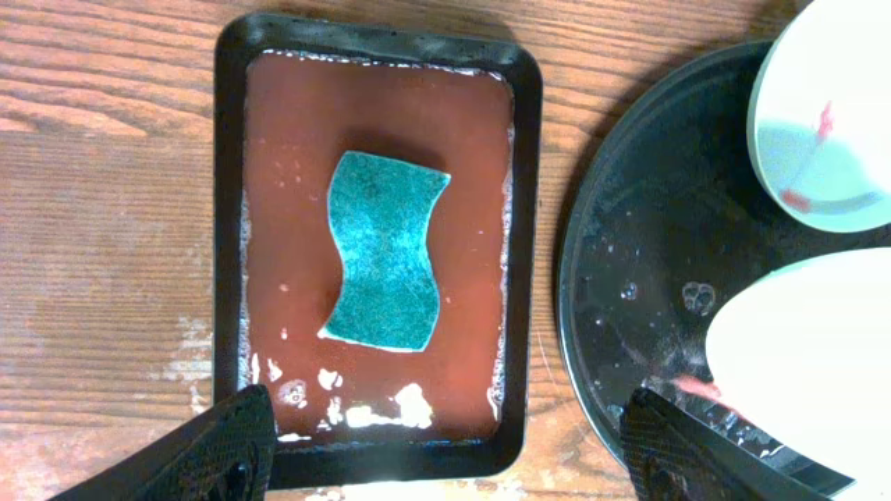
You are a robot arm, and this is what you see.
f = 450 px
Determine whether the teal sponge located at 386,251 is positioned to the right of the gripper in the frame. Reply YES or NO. NO
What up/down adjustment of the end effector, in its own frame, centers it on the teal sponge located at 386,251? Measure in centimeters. Shift 5.8 cm down.
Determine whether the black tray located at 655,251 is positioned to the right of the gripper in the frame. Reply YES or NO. YES
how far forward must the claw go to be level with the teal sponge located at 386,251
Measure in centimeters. The teal sponge located at 386,251 is 19.4 cm ahead.
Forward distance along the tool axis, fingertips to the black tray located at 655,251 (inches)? Something like 9.0 in.
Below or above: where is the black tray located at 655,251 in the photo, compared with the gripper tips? In the photo, the black tray located at 655,251 is above the gripper tips.
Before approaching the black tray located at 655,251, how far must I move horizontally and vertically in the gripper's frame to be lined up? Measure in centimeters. It's 15.1 cm right and 7.4 cm down.
